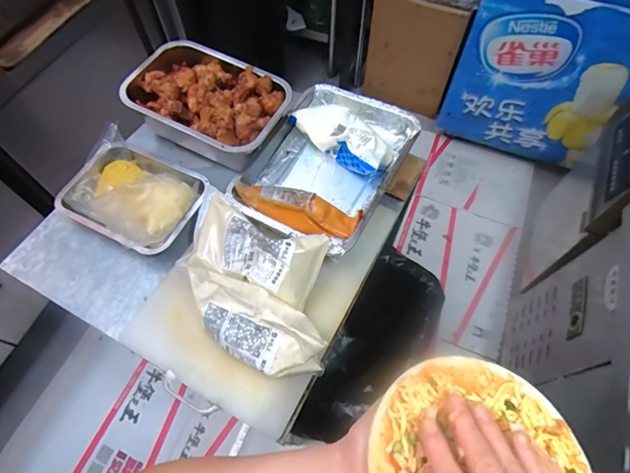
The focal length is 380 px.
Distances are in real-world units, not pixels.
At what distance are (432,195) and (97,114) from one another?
1.286m

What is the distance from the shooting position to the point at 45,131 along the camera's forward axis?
3.761ft

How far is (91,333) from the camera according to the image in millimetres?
1311

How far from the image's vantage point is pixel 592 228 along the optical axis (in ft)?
2.986

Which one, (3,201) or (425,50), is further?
(425,50)

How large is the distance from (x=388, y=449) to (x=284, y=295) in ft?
1.124

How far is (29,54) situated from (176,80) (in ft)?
1.490

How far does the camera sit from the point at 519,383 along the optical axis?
0.310m

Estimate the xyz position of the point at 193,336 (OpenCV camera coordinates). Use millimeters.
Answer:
(-193, 159, 606)

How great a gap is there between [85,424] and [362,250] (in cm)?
118.0

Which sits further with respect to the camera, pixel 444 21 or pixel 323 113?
pixel 444 21

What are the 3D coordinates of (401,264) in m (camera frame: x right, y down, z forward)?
(0.208, 0.067, 0.910)

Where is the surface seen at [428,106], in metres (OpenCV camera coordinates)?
(0.503, -0.574, 1.681)

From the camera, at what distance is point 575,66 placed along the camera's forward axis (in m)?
1.195

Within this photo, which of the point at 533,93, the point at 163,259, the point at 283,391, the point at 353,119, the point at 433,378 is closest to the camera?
the point at 433,378

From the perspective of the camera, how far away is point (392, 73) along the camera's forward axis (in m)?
1.646

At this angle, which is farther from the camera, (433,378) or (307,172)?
(307,172)

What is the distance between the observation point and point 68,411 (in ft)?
4.091

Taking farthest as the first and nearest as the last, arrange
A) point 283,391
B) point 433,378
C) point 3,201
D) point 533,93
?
point 533,93 > point 3,201 > point 283,391 > point 433,378

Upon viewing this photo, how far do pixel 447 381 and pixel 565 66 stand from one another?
131.6cm

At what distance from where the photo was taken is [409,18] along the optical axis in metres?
1.426

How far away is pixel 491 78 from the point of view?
1.340m

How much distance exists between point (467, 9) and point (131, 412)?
1.763 meters
